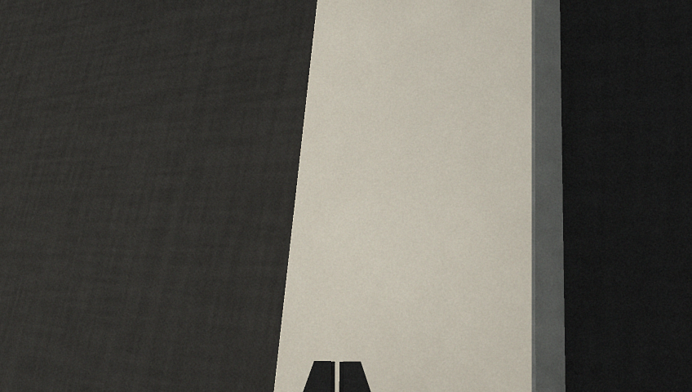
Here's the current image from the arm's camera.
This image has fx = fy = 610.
Depth to the box at (430, 198), please. 18.8 cm.
Depth of the spot at pixel (175, 24) from the viewer? It's 34.6 cm away.
Please report the distance between the lens and the spot at pixel (672, 388). It's roughly 18.2 cm from the lens.
